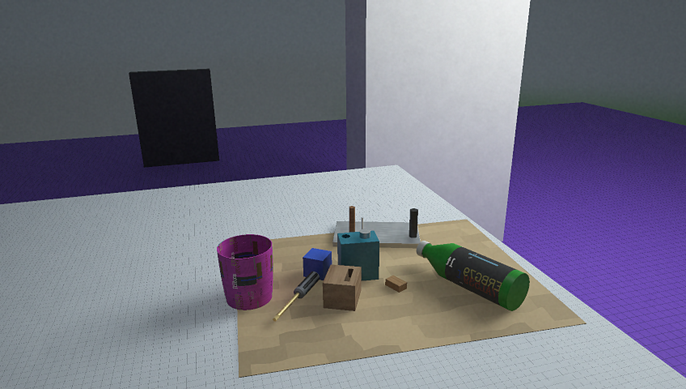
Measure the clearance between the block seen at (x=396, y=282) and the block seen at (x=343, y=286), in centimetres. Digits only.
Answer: 4.6
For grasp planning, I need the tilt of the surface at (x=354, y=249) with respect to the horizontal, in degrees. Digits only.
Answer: 90
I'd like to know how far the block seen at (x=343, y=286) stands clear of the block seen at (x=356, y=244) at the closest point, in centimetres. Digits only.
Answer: 2.0
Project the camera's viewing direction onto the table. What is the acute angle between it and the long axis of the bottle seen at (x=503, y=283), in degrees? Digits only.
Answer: 39
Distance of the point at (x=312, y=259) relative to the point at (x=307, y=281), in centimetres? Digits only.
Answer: 4.7
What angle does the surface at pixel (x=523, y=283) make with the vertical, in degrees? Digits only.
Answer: 0
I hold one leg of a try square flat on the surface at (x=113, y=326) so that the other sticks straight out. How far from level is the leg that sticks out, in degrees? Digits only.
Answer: 90
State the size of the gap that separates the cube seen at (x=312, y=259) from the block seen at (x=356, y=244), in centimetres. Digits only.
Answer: 1.1
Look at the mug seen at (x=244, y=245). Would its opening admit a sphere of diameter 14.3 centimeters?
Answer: nope
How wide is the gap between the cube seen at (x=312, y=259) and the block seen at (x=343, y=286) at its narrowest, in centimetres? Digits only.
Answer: 2.9
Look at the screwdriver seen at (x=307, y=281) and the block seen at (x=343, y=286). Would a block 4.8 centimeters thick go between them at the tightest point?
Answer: nope
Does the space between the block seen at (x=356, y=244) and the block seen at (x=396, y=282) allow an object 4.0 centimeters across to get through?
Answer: nope
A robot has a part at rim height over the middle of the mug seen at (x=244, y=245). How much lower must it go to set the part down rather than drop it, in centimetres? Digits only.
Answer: 9.1
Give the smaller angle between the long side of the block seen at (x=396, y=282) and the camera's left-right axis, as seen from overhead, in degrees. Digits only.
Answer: 49
